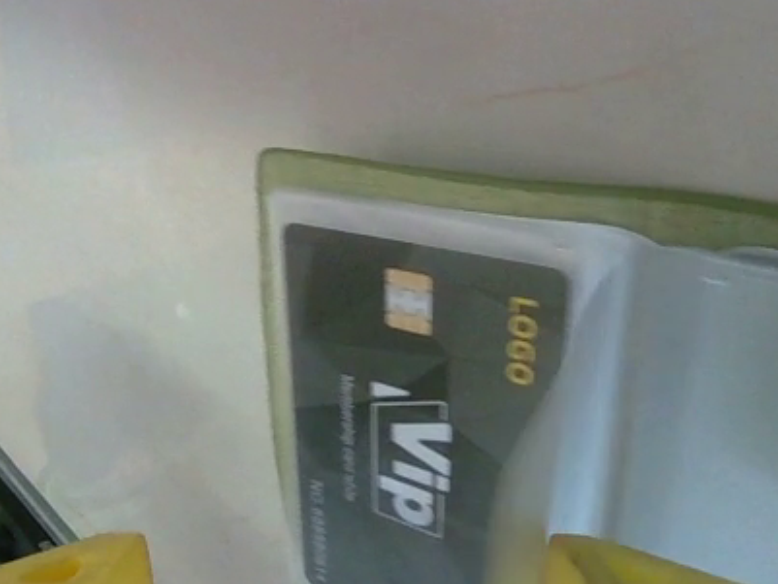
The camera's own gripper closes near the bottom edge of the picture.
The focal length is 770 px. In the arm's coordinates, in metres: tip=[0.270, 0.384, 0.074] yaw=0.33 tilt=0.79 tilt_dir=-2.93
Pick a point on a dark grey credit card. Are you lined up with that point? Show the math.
Dark grey credit card: at (427, 350)
Spot straight below the gripper: (542, 433)
Offset right in the image ≈ -0.021 m
Offset up in the image ≈ 0.009 m
Image right, in the arm's axes = (cos(yaw), sin(yaw)) = (cos(0.33), sin(0.33)) = (0.946, 0.324)
Image up, in the arm's axes = (-sin(yaw), cos(yaw)) = (-0.324, 0.946)
Move = offset right × image right + offset up × image up = -0.021 × (0.946, 0.324) + 0.009 × (-0.324, 0.946) = (-0.023, 0.002) m
Goal = tip + move = (0.270, 0.384) + (-0.023, 0.002) = (0.247, 0.386) m
Length of the move = √((-0.023)² + 0.002²) = 0.023 m
Lined up (within 0.02 m)? 0.023 ≥ 0.02, so no
